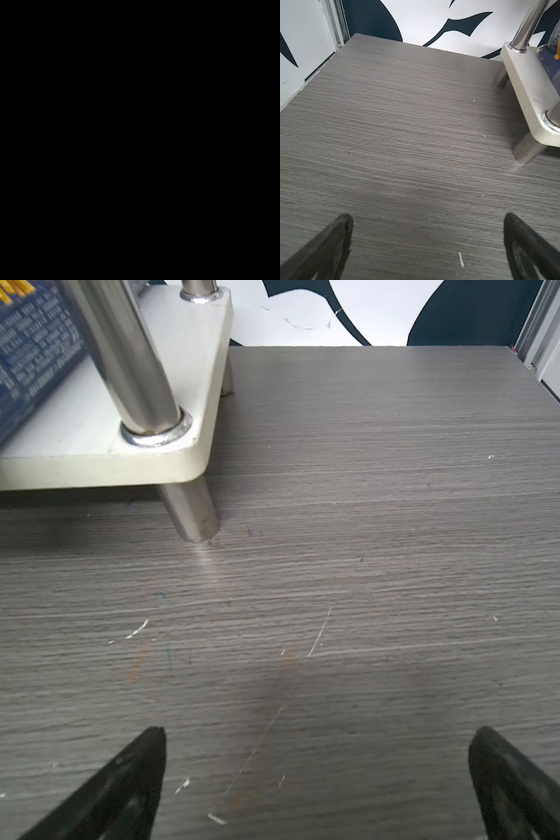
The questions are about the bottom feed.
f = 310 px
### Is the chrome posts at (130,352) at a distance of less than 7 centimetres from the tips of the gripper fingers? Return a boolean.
False

